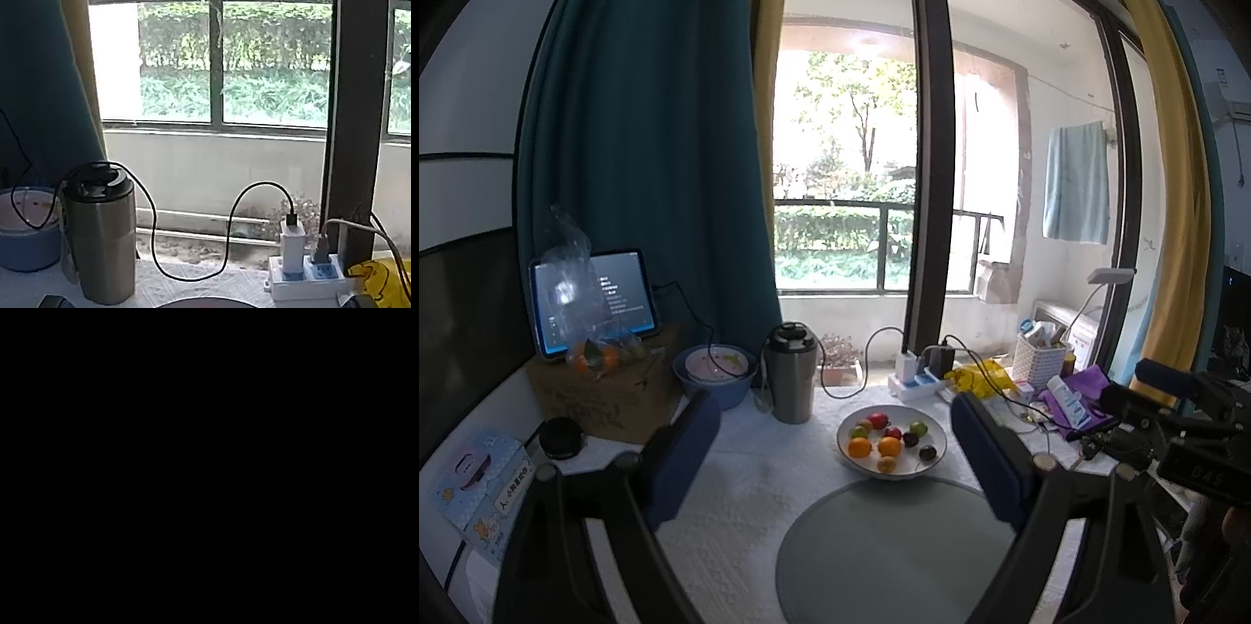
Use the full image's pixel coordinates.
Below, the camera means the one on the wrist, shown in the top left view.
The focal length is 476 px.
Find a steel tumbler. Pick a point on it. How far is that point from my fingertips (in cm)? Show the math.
Where the fingertips would meet: pixel (211, 305), depth ≈ 12.9 cm
Steel tumbler: pixel (99, 235), depth ≈ 53.8 cm
Ahead = object depth − fingertip depth = 53.8 − 12.9 = 40.9 cm
Right of the fingertips ≈ -12.6 cm
Down from the fingertips ≈ 3.4 cm
Distance = √(ahead² + right² + down²) = √(40.9² + (-12.6)² + 3.4²) = 42.9 cm
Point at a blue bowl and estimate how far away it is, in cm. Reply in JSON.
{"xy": [23, 238], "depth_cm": 58.3}
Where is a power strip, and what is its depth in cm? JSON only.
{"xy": [308, 265], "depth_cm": 60.9}
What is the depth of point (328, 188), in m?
0.68
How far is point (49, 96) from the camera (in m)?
0.58
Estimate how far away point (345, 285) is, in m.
0.57
